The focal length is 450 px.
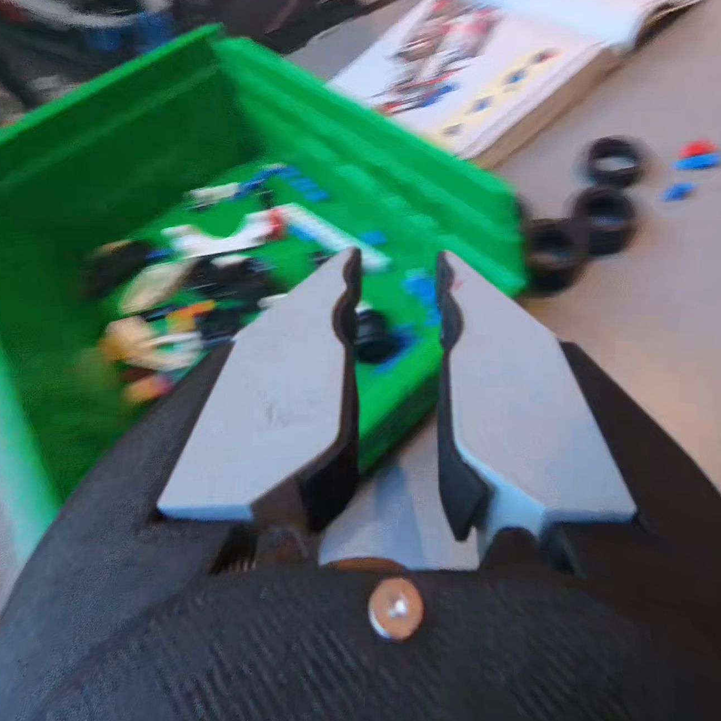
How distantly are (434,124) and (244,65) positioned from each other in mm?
146

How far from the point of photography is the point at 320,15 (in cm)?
49.3

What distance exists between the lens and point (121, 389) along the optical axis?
287mm

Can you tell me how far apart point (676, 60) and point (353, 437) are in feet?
1.514

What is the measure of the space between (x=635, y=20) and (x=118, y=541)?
471mm

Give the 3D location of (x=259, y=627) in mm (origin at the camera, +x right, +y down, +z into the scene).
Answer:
(-10, 28, 54)

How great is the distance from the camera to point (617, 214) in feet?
0.881

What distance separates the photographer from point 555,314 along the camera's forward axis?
0.259m

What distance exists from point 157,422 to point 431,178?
18.1cm

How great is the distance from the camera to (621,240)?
0.835 ft

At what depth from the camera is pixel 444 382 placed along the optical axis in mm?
87

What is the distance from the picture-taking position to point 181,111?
12.94 inches

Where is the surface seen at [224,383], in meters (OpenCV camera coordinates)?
(-0.025, 0.003, 0.088)

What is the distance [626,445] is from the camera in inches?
2.82

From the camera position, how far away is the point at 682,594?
0.056 metres

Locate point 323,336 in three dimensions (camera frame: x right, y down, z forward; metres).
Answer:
(-0.007, -0.006, 0.097)
